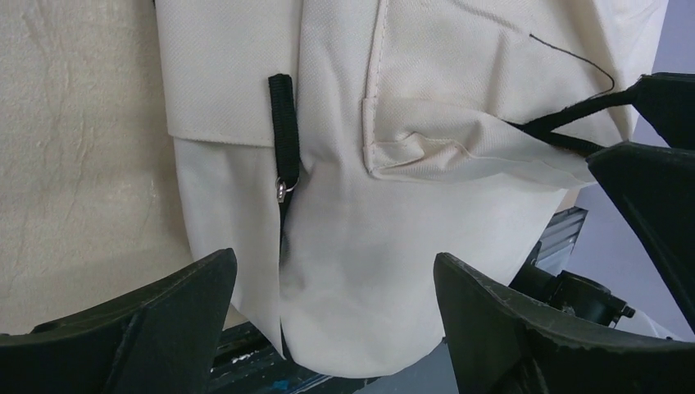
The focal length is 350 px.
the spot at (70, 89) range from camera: 6 inches
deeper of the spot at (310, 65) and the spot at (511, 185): the spot at (511, 185)
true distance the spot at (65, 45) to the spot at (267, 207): 4 inches
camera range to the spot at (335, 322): 8 inches
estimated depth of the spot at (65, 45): 6 inches
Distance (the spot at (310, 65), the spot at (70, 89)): 4 inches
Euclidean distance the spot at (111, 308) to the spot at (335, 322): 6 inches
